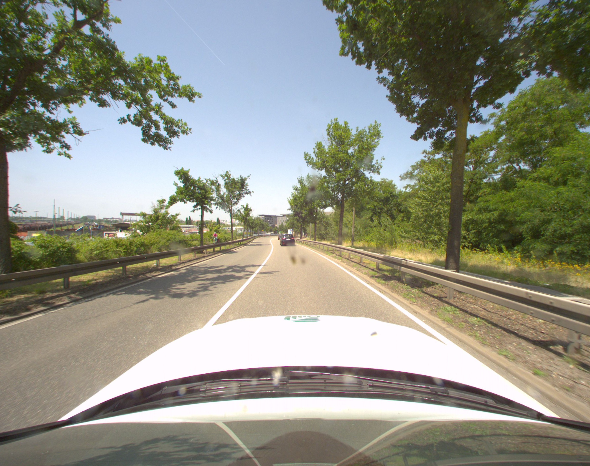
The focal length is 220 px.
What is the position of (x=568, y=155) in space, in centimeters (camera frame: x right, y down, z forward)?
(1303, -361, 1067)

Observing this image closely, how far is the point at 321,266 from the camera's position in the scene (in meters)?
10.3

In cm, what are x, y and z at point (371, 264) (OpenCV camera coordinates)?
(326, 144, 999)

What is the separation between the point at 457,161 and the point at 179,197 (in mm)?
15900

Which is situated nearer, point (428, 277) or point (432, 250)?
point (428, 277)

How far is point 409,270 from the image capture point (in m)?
5.57

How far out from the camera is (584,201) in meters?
9.46

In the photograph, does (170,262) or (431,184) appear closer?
(170,262)

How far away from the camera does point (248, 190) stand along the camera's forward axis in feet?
99.6

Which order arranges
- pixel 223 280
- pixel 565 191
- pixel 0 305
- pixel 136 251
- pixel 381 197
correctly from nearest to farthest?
pixel 0 305
pixel 223 280
pixel 565 191
pixel 136 251
pixel 381 197

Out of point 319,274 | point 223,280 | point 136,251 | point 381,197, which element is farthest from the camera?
point 381,197

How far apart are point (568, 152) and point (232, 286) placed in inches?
650

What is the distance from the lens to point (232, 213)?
94.2ft

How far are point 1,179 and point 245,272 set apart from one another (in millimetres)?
6563

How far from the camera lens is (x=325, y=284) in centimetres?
664

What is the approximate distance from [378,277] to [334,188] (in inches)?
425

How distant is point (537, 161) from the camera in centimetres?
1477

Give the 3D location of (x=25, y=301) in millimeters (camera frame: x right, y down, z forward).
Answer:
(-5920, 1485, 4771)

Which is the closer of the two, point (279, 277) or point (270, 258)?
point (279, 277)

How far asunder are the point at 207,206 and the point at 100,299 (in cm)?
1287

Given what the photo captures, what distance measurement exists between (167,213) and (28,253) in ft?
46.4

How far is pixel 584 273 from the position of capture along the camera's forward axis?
24.6 ft

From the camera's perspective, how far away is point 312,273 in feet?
27.6
